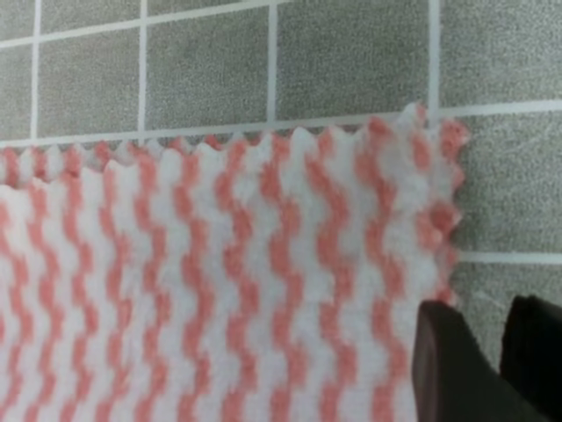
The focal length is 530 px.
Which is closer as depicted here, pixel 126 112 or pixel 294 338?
pixel 294 338

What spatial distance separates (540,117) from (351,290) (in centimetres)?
6.7

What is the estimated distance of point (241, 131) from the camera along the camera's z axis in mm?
169

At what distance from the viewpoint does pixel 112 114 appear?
18.7 cm

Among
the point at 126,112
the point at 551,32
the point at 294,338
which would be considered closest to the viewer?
the point at 551,32

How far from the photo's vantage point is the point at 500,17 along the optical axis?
141 mm

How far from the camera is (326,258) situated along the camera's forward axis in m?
0.16

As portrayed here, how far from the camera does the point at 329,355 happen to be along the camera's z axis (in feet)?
0.51

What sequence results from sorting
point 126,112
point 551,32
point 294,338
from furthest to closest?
point 126,112 → point 294,338 → point 551,32

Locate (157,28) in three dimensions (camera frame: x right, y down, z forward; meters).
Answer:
(-0.038, -0.067, 0.182)

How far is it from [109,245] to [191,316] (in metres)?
0.04

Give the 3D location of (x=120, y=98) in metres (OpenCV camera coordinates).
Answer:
(-0.052, -0.044, 0.186)

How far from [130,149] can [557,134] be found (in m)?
0.13

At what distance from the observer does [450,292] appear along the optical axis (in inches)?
5.67

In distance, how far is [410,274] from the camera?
0.485 feet

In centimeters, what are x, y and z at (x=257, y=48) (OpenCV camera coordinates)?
(-0.4, -5.5, 16.7)

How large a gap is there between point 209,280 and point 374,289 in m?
0.05

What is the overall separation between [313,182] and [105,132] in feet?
0.26

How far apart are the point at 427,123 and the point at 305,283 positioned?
0.06 metres

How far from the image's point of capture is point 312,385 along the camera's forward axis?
15.7 centimetres

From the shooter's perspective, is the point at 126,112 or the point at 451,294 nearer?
the point at 451,294

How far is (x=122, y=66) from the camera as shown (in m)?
0.19

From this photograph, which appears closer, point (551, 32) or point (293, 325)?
point (551, 32)
